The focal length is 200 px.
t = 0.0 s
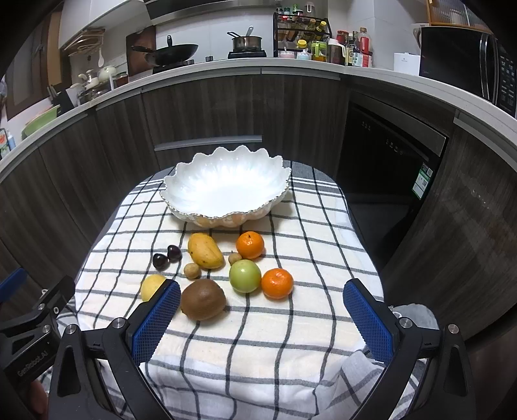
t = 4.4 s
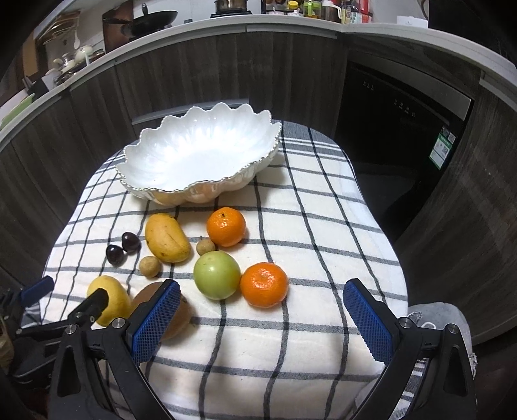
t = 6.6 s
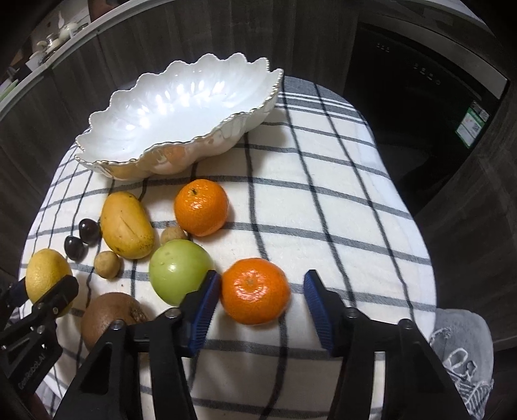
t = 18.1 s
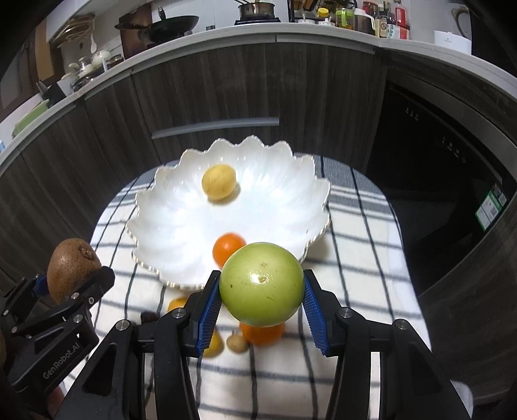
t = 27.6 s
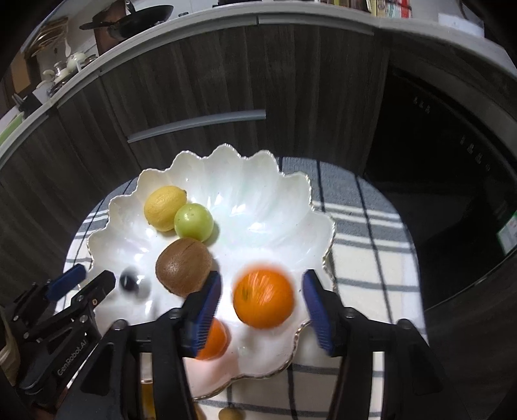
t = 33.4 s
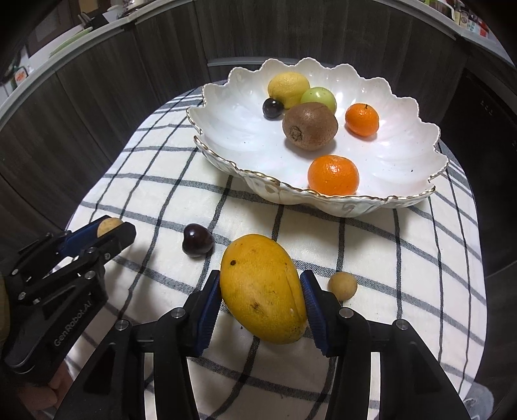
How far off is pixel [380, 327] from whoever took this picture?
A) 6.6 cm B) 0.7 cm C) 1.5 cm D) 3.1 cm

A

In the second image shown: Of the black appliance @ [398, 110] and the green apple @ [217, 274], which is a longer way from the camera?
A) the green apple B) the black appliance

B

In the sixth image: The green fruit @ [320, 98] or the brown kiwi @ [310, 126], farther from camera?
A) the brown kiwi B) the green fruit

B

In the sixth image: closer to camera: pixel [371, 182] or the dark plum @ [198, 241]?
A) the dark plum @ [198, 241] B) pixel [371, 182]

A

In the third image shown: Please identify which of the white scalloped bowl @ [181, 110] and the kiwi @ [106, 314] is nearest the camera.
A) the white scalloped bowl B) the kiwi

B

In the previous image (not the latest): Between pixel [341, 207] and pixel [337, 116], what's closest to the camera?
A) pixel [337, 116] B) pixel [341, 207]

B

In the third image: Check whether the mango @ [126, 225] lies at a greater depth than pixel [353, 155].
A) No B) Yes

A

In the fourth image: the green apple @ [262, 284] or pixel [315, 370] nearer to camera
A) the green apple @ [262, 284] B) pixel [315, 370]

A

